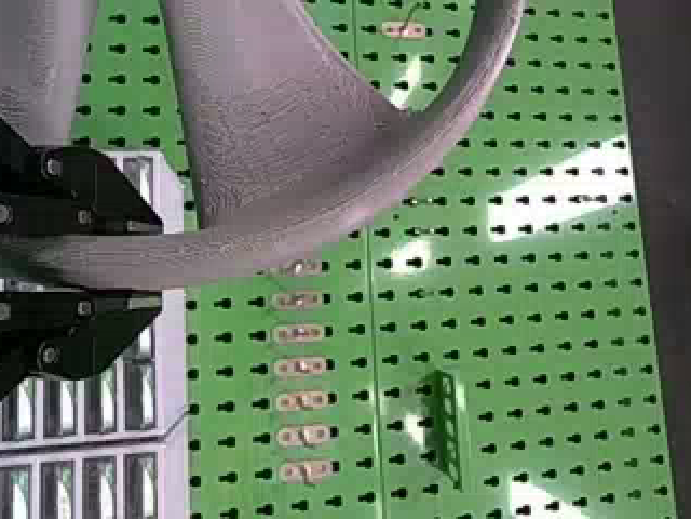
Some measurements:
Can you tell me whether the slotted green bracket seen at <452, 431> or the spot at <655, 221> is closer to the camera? The slotted green bracket seen at <452, 431>
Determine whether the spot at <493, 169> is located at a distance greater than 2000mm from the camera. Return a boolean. False
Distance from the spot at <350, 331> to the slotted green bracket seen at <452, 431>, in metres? 0.205m
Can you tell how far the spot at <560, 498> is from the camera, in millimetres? 722mm
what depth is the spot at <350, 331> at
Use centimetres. 71.4cm
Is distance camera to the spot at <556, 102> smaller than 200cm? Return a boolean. True
